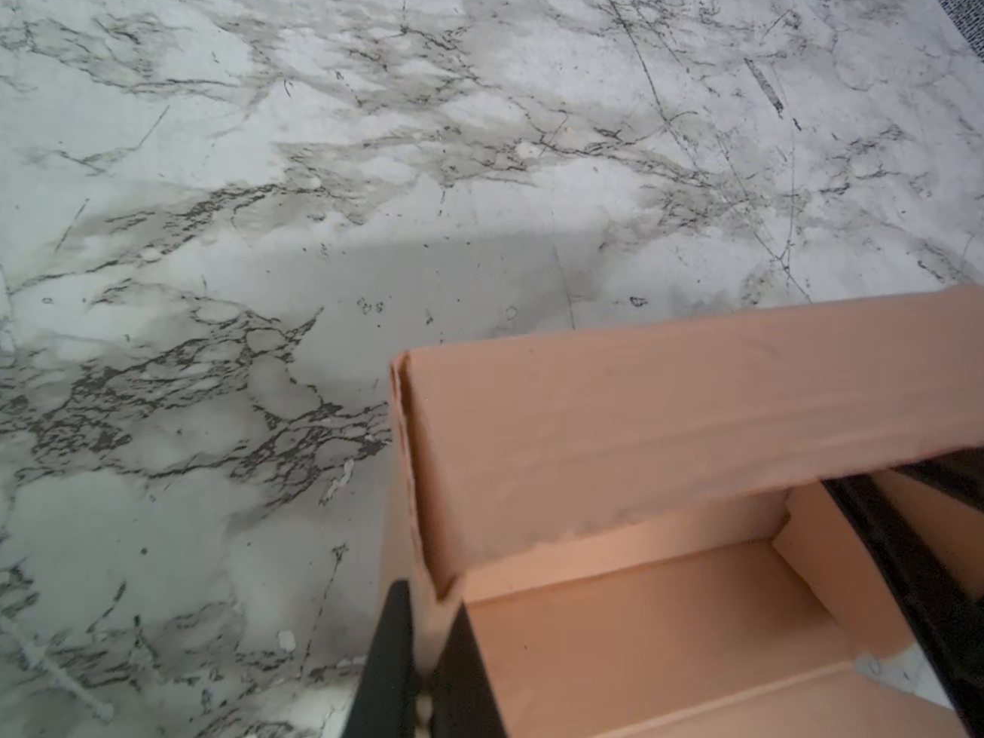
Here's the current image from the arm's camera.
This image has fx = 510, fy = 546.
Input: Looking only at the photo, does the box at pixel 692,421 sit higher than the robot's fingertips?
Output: Yes.
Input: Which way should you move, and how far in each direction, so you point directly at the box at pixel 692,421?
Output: Right by 0.047 metres / up by 0.035 metres.
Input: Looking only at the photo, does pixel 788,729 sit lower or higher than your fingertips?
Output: Lower.
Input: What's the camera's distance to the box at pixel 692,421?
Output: Around 0.086 metres.
